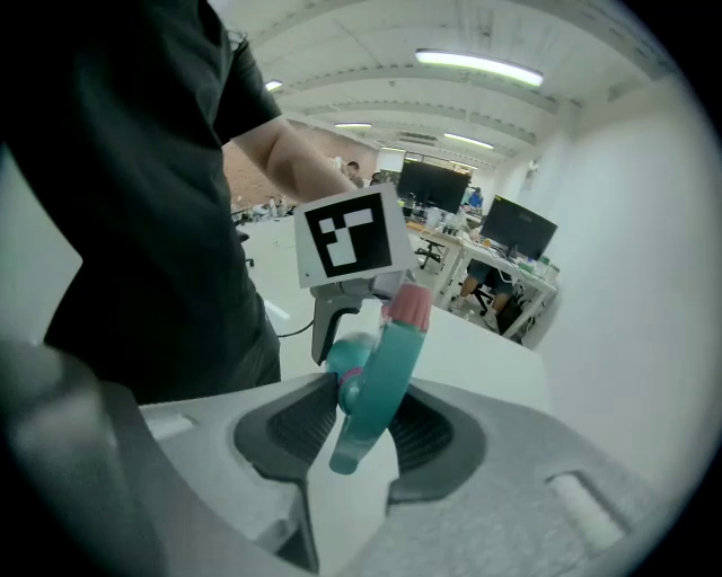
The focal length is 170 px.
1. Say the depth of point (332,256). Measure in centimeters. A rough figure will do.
11 cm
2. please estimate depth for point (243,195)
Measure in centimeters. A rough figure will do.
298 cm
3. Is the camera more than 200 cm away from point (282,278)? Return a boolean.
false
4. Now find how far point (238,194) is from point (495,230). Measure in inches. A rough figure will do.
173 in
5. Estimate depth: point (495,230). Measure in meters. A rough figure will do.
1.10 m
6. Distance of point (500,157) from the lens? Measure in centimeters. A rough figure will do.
330 cm
